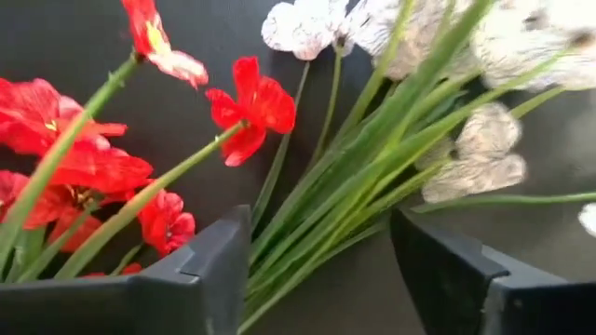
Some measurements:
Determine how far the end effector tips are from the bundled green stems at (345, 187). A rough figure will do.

About 2 centimetres

